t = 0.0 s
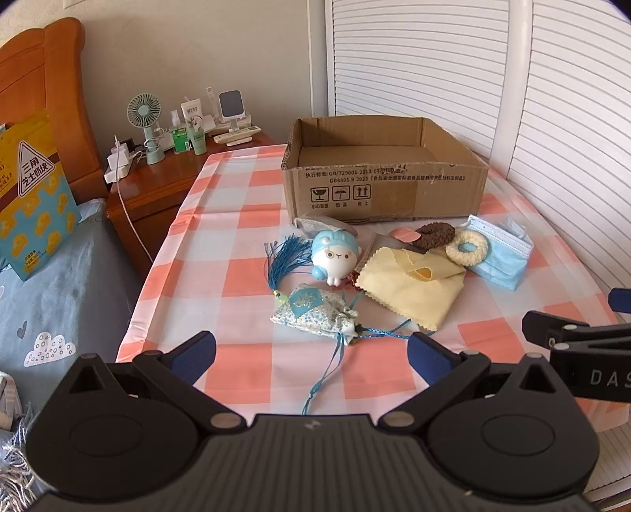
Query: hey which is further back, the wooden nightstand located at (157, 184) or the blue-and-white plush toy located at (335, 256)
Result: Of the pair the wooden nightstand located at (157, 184) and the blue-and-white plush toy located at (335, 256), the one farther out is the wooden nightstand.
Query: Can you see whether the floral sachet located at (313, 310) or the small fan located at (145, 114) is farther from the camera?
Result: Between the floral sachet located at (313, 310) and the small fan located at (145, 114), the more distant from the lens is the small fan.
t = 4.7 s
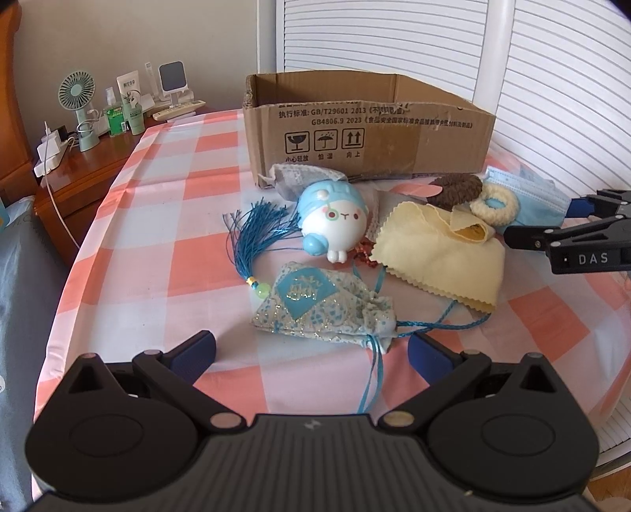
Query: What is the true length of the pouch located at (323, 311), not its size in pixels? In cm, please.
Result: Physically, the pouch located at (323, 311) is about 6.9 cm in length.
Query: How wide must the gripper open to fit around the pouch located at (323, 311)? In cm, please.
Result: Side to side, the width of the pouch located at (323, 311) is about 3.9 cm.
